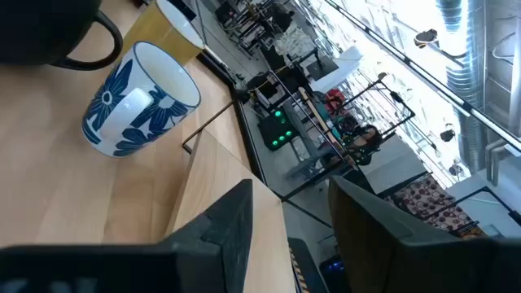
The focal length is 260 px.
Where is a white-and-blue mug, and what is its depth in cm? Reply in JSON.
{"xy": [147, 97], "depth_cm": 23.4}
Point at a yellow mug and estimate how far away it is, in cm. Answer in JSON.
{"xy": [164, 28], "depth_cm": 34.2}
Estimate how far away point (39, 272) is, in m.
0.036
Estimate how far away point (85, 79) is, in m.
0.316
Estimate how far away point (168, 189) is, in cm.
32.5
